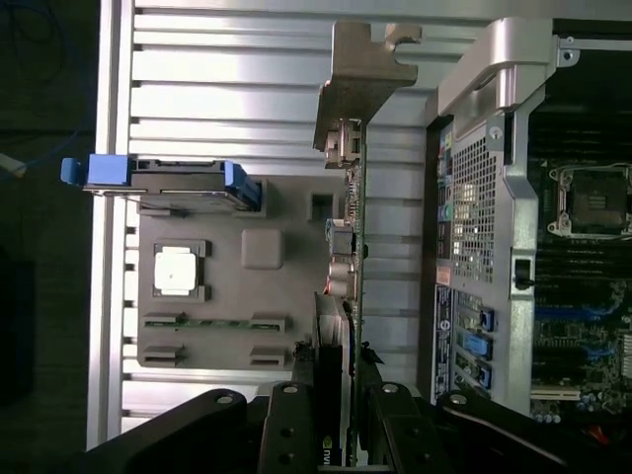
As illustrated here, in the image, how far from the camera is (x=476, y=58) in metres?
0.278

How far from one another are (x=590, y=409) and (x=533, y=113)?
1.012 ft

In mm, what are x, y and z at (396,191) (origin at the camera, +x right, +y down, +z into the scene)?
(88, -55, 420)

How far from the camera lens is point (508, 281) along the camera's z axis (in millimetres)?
253

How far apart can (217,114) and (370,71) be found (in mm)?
350

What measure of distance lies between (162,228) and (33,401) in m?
1.245

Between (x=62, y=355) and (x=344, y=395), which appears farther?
(x=62, y=355)

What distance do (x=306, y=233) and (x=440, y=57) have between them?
24.0 centimetres

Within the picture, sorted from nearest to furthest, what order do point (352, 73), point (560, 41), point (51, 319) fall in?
point (352, 73), point (560, 41), point (51, 319)

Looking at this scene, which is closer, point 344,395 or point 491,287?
point 344,395

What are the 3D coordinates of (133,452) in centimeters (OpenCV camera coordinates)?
(-3.6, 4.2, 7.6)

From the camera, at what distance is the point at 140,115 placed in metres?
0.420

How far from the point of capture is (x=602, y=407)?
40.0cm

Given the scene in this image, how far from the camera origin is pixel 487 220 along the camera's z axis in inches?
11.30

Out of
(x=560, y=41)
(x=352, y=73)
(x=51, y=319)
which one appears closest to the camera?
(x=352, y=73)

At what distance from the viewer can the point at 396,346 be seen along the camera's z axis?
16.50 inches

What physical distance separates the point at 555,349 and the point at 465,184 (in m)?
0.211

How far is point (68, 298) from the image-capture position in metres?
1.240

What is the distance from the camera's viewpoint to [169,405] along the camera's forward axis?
0.422m

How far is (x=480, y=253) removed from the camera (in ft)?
0.981

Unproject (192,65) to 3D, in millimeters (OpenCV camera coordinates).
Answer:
(-134, -192, 421)

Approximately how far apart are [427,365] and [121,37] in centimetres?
48.2

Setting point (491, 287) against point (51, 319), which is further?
point (51, 319)
